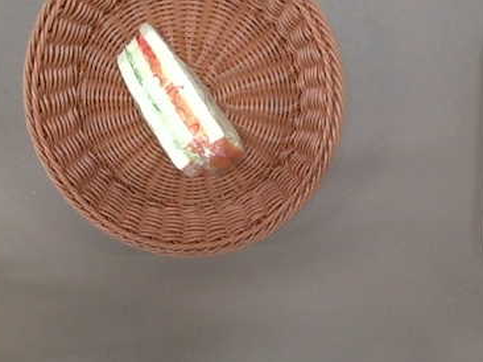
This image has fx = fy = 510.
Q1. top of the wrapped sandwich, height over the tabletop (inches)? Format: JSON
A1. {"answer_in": 5.2}

